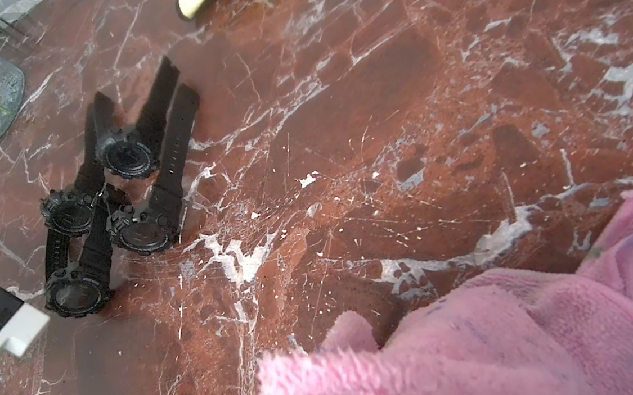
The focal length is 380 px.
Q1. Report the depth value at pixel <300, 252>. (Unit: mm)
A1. 268 mm from the camera.

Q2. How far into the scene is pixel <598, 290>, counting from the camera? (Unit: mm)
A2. I'd estimate 165 mm.

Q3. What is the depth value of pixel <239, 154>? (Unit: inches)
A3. The camera is 12.9 in from pixel <239, 154>.

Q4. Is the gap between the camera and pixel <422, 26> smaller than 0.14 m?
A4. no

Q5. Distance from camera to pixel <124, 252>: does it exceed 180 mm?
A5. yes

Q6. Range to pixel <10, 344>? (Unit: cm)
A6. I'd say 24.3 cm.

